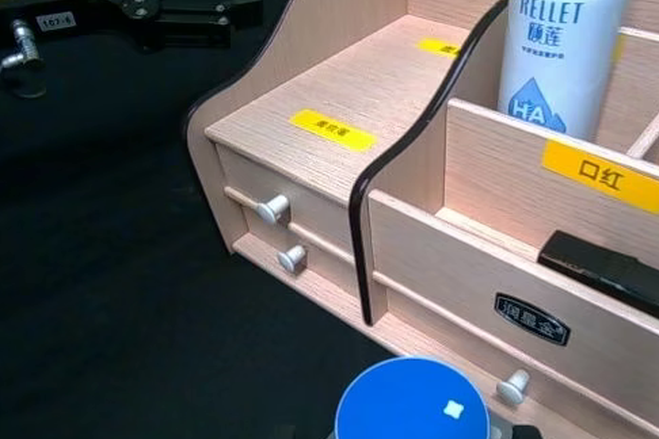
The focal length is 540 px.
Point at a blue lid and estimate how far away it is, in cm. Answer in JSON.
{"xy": [411, 423], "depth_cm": 18.4}
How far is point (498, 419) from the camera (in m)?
0.212
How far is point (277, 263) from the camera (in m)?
0.311
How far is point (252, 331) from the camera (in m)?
0.284
